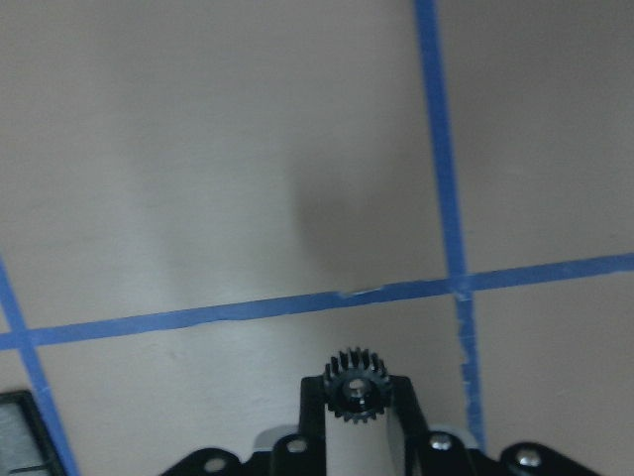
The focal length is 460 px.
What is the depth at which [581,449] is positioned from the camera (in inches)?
10.56

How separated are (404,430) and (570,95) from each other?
18.1 cm

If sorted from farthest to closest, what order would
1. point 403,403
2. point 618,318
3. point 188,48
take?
1. point 618,318
2. point 188,48
3. point 403,403

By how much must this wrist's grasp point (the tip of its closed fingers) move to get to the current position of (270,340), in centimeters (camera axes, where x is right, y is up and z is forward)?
(-3.9, 0.2, 9.2)

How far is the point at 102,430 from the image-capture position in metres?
0.267

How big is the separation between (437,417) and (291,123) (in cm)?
18.3

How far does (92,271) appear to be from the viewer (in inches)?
9.54

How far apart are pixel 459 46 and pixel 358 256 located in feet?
0.365

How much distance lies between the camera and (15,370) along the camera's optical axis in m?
0.257

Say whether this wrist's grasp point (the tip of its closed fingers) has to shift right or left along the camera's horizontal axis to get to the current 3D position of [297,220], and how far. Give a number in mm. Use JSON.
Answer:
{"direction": "left", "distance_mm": 24}

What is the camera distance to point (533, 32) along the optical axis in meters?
0.212

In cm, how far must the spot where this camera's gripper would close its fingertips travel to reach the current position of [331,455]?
13.1

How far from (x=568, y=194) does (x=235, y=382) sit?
0.664 ft

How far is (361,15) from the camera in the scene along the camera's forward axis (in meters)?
0.210

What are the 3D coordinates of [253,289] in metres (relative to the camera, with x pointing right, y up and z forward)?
(-0.035, -0.026, 0.244)

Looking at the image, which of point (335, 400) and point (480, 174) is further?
point (480, 174)

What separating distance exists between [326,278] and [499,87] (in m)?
0.126

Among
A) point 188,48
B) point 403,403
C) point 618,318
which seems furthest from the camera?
point 618,318

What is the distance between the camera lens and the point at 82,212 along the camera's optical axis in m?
0.234

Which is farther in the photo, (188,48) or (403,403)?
(188,48)

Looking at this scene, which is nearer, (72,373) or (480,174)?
(480,174)

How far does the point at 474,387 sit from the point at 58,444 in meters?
0.243

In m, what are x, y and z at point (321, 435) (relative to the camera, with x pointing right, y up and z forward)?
(0.000, -0.051, 0.120)

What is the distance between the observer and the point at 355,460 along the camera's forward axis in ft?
0.890

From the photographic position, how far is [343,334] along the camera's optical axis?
0.822 feet

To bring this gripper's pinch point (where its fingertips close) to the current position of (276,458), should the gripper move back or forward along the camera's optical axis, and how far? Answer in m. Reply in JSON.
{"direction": "back", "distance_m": 0.052}

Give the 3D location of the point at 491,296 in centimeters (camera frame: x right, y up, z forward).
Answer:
(9.2, -3.0, 24.4)
